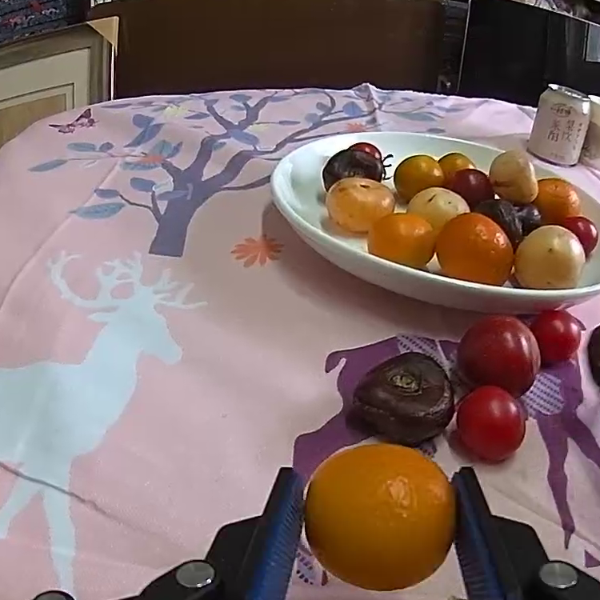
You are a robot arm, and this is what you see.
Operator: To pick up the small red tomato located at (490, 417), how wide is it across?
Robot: I'd say 3.1 cm.
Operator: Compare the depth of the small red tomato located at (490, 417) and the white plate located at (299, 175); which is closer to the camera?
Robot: The small red tomato is in front.
